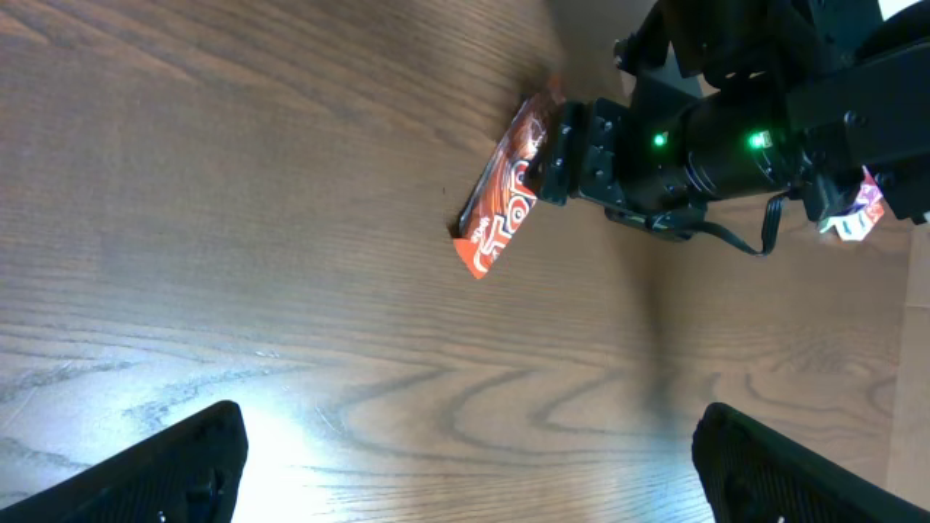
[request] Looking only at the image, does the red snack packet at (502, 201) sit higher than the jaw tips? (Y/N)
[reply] Y.
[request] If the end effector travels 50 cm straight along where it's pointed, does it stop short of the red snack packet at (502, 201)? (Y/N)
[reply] N
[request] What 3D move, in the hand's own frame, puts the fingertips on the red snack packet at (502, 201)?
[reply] Shift 27 mm to the right, 55 mm down and 305 mm forward.
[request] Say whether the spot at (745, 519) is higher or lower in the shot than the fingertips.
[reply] The spot at (745, 519) is lower in the shot.
